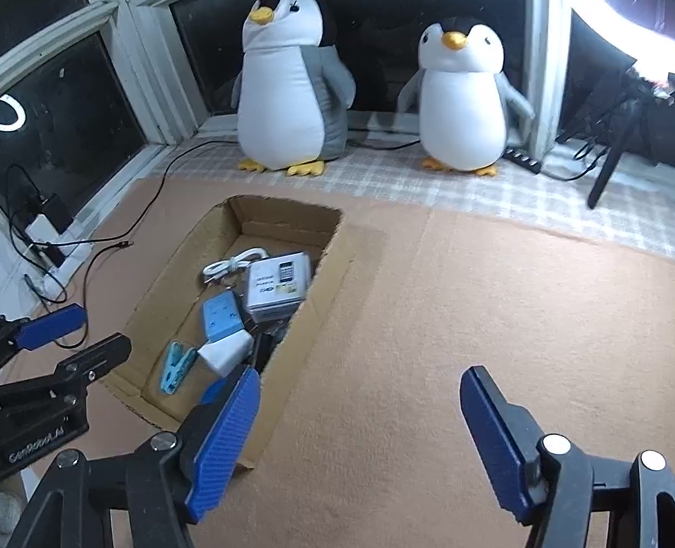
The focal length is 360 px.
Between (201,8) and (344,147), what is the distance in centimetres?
41.7

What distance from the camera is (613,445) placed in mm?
212

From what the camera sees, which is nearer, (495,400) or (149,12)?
(495,400)

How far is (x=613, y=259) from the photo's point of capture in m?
0.327

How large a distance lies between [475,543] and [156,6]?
2.994 feet

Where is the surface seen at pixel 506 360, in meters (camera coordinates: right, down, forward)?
(0.151, 0.078, 0.290)

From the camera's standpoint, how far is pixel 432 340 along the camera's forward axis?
32.0cm

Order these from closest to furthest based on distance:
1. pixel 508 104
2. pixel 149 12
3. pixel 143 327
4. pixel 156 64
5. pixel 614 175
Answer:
1. pixel 143 327
2. pixel 508 104
3. pixel 614 175
4. pixel 149 12
5. pixel 156 64

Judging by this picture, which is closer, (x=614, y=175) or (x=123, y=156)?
(x=614, y=175)

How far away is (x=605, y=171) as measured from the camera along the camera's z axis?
351mm

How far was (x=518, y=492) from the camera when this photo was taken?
2.33 inches

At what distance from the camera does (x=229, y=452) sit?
8.2 centimetres

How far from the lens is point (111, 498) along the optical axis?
0.187ft

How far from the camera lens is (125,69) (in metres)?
0.558

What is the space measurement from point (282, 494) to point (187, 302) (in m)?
0.238

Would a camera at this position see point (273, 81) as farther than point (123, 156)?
No

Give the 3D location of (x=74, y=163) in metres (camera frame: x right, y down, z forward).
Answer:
(-0.528, -0.220, 0.548)

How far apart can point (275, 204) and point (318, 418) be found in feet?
0.772

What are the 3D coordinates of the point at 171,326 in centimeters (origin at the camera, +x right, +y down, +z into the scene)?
(-18.7, 5.8, 37.0)

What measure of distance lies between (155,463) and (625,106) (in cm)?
52.6

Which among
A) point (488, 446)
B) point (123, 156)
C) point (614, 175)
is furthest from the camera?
point (123, 156)

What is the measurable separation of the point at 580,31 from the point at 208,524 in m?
0.690

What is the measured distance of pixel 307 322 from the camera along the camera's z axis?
0.312 meters
